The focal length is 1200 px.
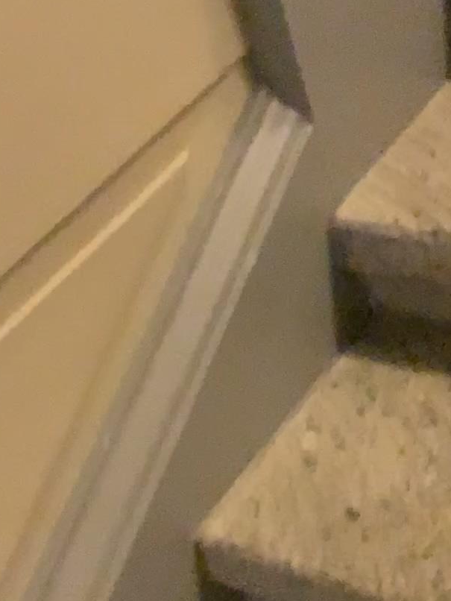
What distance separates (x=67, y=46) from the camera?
1021mm

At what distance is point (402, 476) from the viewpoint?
3.79ft

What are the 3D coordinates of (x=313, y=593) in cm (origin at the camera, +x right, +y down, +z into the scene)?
(8, 27, 111)

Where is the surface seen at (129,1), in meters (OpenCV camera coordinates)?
(-0.08, -0.26, 1.07)

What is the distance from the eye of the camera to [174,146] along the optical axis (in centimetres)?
116

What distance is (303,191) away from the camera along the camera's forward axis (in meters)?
1.25

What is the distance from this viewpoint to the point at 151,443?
1.14m

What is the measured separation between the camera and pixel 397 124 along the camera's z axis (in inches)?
54.5

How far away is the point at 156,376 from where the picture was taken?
1151 millimetres

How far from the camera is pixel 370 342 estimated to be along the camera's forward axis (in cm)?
135

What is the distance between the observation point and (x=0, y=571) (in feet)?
3.46

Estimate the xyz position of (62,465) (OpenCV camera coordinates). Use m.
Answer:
(-0.15, 0.15, 1.10)
